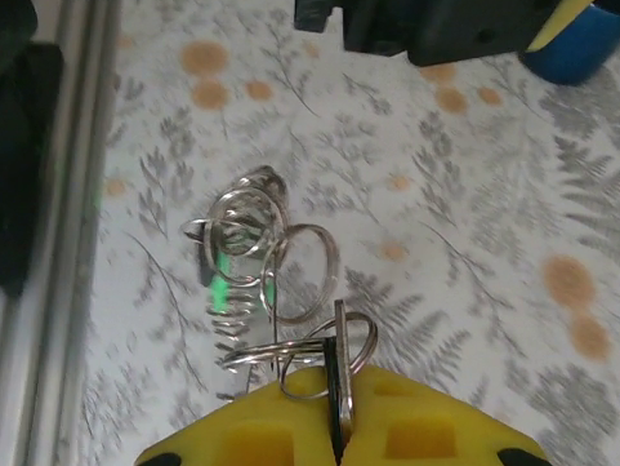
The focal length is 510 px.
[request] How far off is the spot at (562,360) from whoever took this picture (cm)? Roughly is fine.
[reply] about 33 cm
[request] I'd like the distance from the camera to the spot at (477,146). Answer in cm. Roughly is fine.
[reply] about 40 cm
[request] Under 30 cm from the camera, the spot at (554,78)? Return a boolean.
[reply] false
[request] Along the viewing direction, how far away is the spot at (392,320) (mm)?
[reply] about 326 mm
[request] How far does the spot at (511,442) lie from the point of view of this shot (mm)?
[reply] about 65 mm
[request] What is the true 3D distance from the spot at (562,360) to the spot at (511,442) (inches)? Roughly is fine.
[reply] about 12 in
